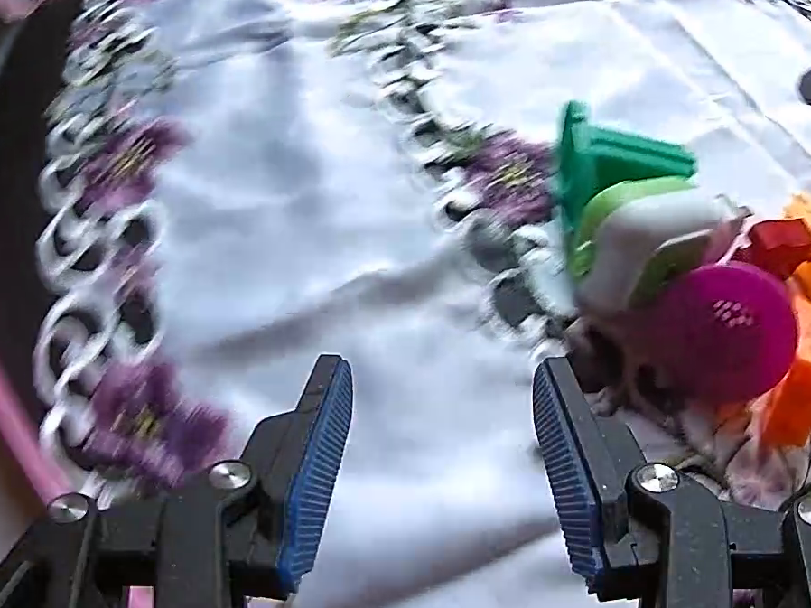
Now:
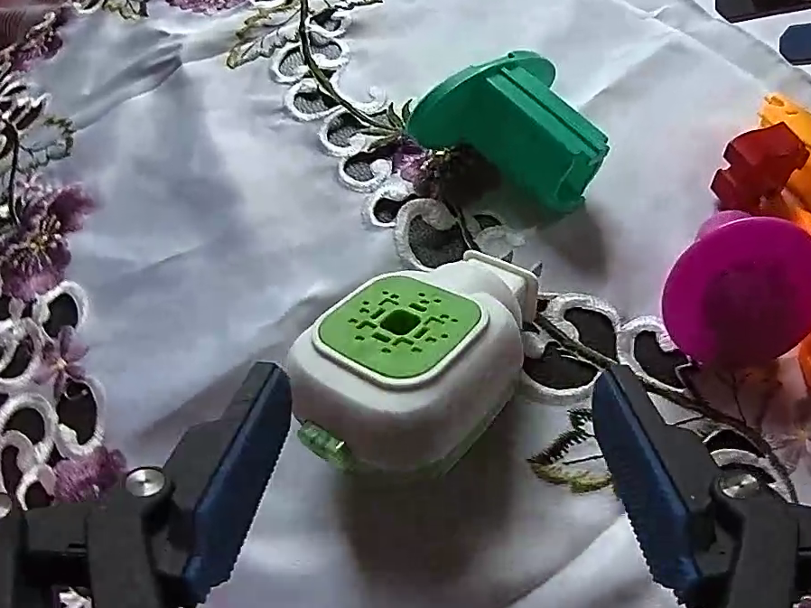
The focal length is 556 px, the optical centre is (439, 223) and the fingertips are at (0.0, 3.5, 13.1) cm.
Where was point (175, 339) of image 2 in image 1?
[244, 279]
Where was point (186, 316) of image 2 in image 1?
[257, 262]
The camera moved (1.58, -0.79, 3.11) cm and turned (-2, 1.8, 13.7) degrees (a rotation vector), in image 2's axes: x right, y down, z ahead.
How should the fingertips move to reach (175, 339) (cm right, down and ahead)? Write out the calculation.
Same point in image 1: (244, 279)
Lens distortion: too large to triangulate
Depth by eye ≈ 17.7 cm
Right of the camera ≈ -9.3 cm
Down from the camera ≈ 4.1 cm
Offset = (right, down, depth) - fingertips = (-9.3, 4.1, 17.7) - (0.0, 3.5, 13.1) = (-9.3, 0.6, 4.6) cm
Is that point where the fingertips would close? no
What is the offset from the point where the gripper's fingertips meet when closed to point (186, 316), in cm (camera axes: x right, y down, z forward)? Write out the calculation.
Same point in image 1: (257, 262)
Lens distortion: too large to triangulate
Depth by eye ≈ 18.3 cm
Right of the camera ≈ -9.1 cm
Down from the camera ≈ 3.4 cm
Offset = (right, down, depth) - fingertips = (-9.1, 3.4, 18.3) - (0.0, 3.5, 13.1) = (-9.1, -0.1, 5.2) cm
Is that point where the fingertips would close? no
